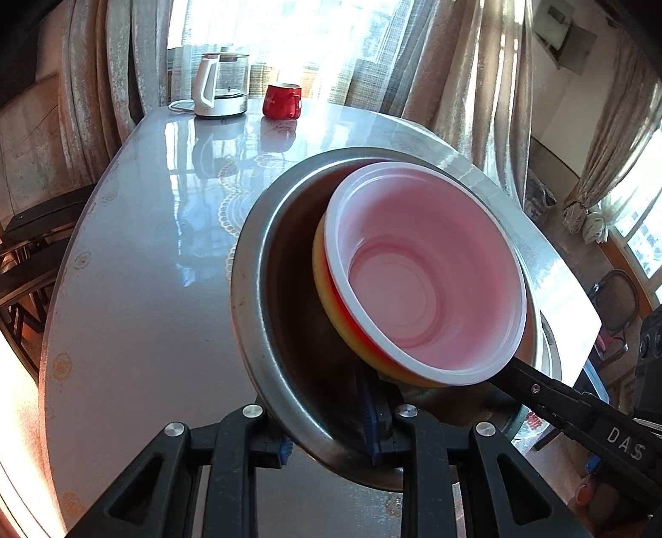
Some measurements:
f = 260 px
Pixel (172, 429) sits 5.7 centimetres from the camera.
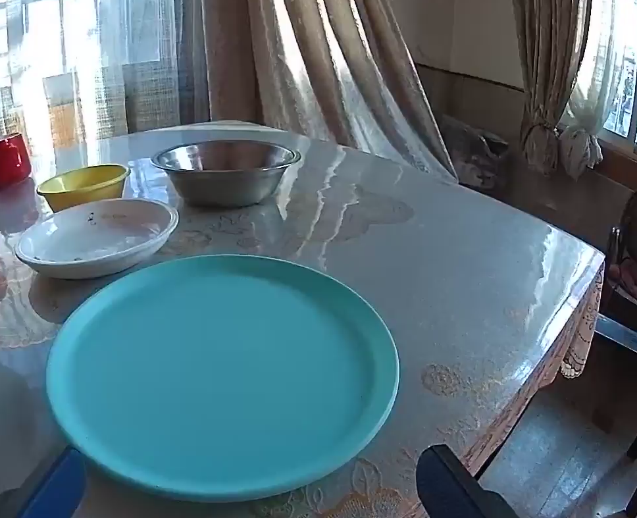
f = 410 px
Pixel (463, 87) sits 230.0 centimetres from the camera.
